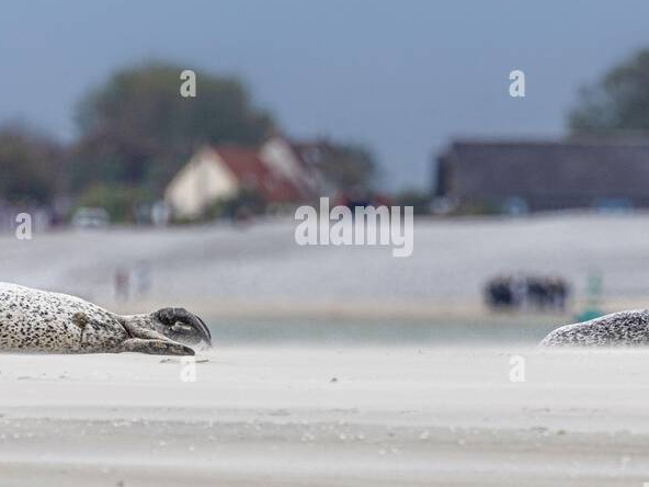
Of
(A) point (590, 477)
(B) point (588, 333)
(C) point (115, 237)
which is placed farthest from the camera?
(C) point (115, 237)

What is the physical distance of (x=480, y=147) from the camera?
7112 cm

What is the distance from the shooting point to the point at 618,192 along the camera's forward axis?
72.1 metres

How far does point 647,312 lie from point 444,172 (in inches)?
2316

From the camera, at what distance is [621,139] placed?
245ft

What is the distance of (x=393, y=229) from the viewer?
50.6 metres

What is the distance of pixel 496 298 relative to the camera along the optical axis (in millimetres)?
38467

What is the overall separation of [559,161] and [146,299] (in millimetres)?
32069

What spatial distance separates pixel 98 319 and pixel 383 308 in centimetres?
2582

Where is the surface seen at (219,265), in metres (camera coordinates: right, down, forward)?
(-2.60, 0.56, 47.14)

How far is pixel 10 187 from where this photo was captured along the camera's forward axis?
7482cm

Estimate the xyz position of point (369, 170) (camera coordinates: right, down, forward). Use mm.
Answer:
(1897, -3037, 79175)

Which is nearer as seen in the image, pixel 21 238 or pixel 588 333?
pixel 588 333

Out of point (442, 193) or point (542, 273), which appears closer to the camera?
point (542, 273)

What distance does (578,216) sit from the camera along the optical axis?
53.1 metres

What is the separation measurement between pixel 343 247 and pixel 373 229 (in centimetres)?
745

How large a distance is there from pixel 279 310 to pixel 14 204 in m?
37.6

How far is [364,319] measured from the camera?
118 ft

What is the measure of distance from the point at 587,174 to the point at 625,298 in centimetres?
3151

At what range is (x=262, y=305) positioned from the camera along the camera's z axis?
4085cm

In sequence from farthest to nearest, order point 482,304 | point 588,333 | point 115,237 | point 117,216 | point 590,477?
point 117,216
point 115,237
point 482,304
point 588,333
point 590,477

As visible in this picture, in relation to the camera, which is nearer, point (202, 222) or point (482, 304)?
point (482, 304)

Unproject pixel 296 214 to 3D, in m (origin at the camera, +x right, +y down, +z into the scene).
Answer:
(-0.86, -0.89, 58.27)
